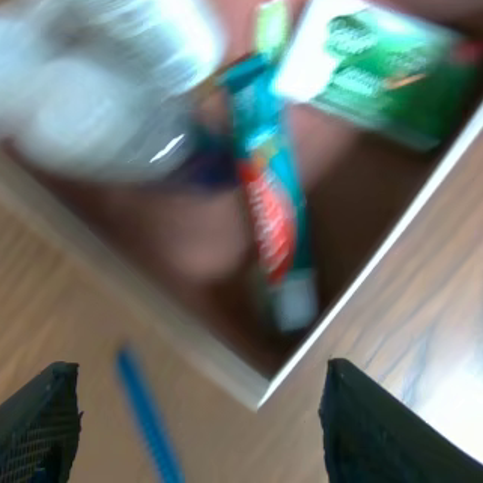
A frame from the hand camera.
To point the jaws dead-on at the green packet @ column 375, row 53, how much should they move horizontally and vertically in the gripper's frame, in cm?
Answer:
9.3 centimeters right, 3.7 centimeters up
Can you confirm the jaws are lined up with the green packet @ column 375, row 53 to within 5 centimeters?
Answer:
no
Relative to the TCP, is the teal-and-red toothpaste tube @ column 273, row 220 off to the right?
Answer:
yes
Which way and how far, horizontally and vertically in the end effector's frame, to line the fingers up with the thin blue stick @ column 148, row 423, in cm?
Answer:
2.4 centimeters left, 17.2 centimeters down
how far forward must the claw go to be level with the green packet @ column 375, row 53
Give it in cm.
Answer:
approx. 18.2 centimeters
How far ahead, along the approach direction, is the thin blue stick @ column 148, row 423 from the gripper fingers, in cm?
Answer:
approx. 13.8 centimeters
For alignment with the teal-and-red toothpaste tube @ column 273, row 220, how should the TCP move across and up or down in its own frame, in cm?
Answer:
4.5 centimeters right, 4.6 centimeters down
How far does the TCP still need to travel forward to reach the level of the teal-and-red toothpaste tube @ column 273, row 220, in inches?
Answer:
approx. 6.3 inches
